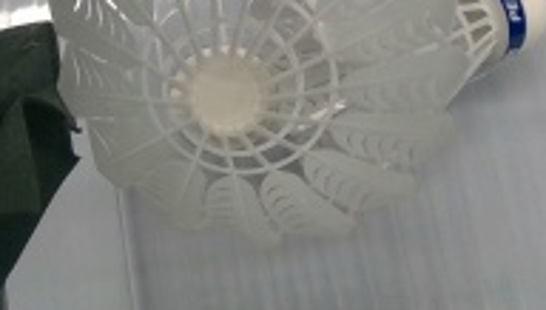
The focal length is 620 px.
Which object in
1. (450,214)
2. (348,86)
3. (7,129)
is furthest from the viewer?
(450,214)

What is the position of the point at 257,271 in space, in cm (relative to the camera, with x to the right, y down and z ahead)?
(-0.5, 3.4, 18.7)

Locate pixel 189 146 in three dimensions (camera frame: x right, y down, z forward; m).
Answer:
(-0.015, -0.002, 0.110)

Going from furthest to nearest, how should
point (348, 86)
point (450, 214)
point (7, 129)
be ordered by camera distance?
point (450, 214)
point (348, 86)
point (7, 129)

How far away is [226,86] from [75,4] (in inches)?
1.21

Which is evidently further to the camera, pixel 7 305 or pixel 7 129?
pixel 7 305

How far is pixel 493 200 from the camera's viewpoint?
185 mm

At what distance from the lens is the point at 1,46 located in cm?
9.0

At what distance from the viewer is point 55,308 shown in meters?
0.190

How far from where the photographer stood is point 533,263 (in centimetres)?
18.3

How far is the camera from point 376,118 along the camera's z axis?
10.6 cm

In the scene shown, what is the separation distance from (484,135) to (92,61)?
124mm

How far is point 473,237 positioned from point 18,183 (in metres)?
0.139

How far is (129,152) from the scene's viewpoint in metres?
0.111

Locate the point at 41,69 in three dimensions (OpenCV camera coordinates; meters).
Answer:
(-0.035, -0.013, 0.092)

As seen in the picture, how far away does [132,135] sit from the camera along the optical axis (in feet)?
0.361

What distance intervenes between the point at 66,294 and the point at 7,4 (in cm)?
9.4

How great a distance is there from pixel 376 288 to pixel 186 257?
0.187ft

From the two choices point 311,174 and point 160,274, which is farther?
point 160,274

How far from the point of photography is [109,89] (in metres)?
0.109

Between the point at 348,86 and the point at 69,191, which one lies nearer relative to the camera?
the point at 348,86

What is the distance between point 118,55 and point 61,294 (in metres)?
0.107

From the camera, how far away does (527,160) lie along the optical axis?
0.185 m
